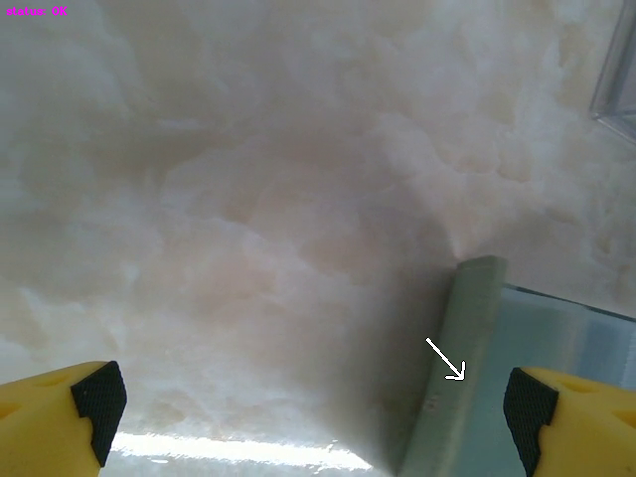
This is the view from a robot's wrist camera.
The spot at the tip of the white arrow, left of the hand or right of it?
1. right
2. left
1. right
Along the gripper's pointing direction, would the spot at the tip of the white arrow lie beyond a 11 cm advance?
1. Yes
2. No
2. No
